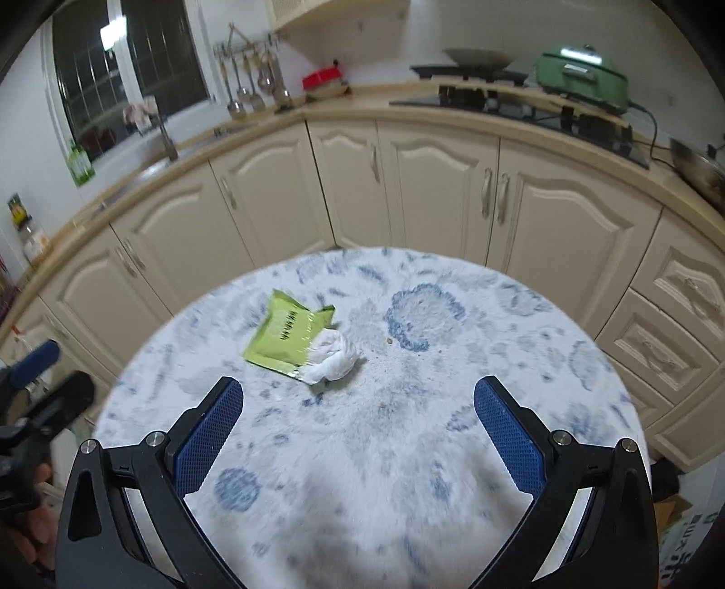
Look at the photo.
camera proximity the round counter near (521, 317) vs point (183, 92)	round counter near (521, 317)
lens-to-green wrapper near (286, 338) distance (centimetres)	24.8
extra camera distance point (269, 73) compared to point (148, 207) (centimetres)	42.8
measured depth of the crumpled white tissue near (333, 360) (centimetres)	21.1
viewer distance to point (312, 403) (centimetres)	21.7
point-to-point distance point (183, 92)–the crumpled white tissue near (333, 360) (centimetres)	176.8
